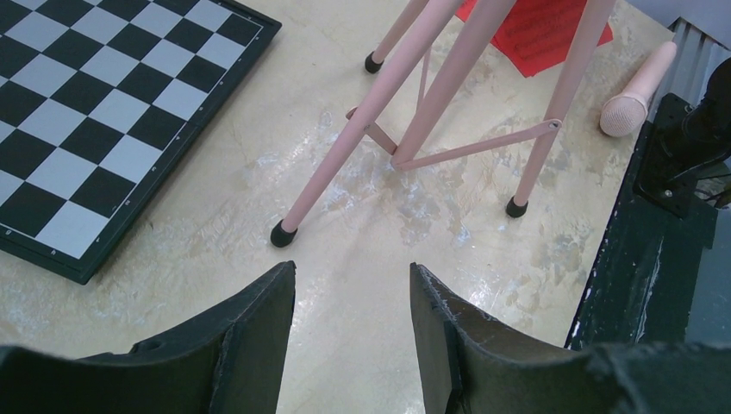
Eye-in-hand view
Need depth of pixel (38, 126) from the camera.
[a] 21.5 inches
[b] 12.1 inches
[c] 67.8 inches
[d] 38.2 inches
b
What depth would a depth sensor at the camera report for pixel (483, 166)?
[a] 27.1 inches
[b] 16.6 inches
b
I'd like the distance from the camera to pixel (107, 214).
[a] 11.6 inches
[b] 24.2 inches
a
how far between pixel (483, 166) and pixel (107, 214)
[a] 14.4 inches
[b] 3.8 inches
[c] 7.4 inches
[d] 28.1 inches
a
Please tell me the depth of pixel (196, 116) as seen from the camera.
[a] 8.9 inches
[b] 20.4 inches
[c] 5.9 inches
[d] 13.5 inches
d
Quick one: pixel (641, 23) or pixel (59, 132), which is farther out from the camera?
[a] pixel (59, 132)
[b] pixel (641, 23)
b
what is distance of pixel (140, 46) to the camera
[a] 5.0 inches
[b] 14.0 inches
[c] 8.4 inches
b
